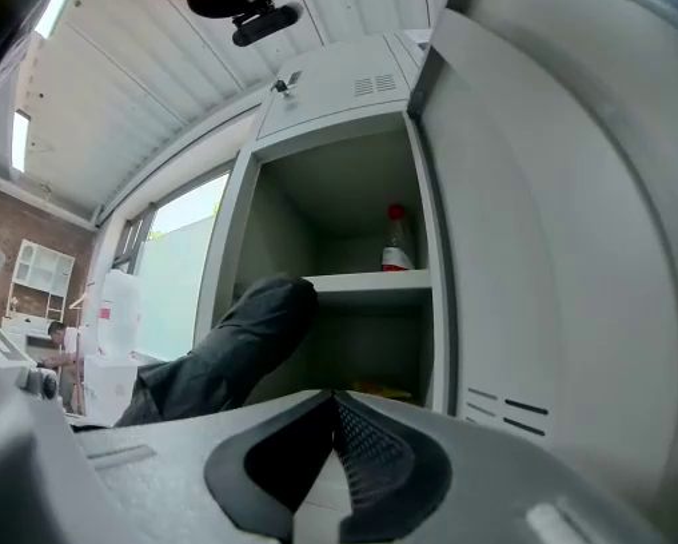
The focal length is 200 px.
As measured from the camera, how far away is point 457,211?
0.15 m

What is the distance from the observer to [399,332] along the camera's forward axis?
514 mm

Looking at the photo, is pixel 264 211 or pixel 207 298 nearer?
pixel 207 298

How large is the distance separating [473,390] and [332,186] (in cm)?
41.5

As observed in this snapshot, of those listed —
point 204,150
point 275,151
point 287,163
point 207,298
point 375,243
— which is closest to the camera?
point 207,298

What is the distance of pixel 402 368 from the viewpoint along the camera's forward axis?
0.48m

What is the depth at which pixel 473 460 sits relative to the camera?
0.120 feet

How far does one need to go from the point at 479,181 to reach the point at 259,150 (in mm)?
319

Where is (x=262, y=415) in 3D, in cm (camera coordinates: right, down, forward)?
(-3.1, 5.7, 6.6)

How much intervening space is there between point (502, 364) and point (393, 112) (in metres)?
0.31

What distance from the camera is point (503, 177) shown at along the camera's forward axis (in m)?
0.10

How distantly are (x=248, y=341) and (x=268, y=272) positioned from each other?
247 mm

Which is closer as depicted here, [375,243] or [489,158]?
[489,158]

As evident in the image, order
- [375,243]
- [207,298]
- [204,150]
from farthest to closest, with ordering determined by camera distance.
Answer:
[204,150]
[375,243]
[207,298]

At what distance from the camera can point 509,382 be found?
0.08 meters

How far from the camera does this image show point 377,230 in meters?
0.59

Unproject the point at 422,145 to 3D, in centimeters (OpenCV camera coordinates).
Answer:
(9.3, -14.4, 20.1)

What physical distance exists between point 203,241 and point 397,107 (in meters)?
1.67

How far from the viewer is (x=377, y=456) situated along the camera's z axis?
5.8cm

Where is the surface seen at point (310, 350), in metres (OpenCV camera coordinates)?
(-0.082, 0.224, 0.543)

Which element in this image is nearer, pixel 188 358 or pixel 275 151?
pixel 188 358

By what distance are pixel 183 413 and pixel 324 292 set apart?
18.7 centimetres

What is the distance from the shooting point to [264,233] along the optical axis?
0.37 m
